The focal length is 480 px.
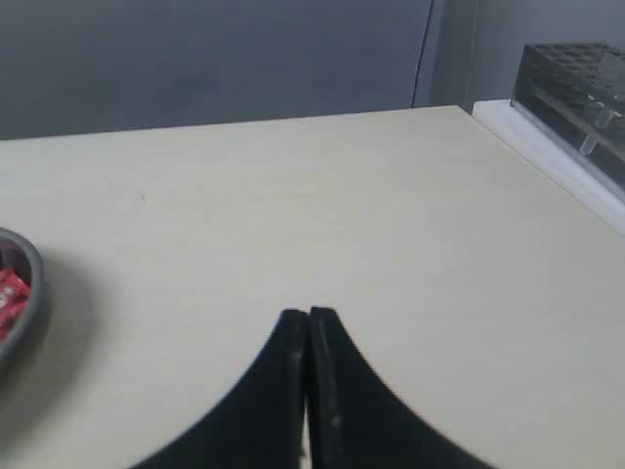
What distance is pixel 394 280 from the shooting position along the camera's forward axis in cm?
39.7

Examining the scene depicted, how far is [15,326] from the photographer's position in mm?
305

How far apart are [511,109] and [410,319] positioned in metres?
0.378

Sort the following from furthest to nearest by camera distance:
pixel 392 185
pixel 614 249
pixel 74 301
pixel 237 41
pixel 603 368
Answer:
pixel 237 41
pixel 392 185
pixel 614 249
pixel 74 301
pixel 603 368

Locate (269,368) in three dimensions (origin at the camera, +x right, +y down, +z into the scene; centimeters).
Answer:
(-0.8, 2.8, 8.6)

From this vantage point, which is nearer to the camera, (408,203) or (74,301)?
(74,301)

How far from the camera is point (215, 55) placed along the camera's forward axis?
0.753 meters

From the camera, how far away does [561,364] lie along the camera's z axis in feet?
1.080

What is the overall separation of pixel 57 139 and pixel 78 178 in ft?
0.396

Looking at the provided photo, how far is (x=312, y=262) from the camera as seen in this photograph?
0.419 m

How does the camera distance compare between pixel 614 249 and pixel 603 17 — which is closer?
pixel 614 249

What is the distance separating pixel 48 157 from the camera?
580mm

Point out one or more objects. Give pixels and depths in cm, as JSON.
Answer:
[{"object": "dark rack", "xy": [576, 88], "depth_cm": 51.1}]

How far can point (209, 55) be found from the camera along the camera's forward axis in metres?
0.751

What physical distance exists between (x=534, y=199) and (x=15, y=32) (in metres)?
0.711

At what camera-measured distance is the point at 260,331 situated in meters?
0.355

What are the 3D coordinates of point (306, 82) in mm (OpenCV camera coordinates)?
(-9, -222, 815)

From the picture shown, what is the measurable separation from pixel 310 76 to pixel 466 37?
0.281 m
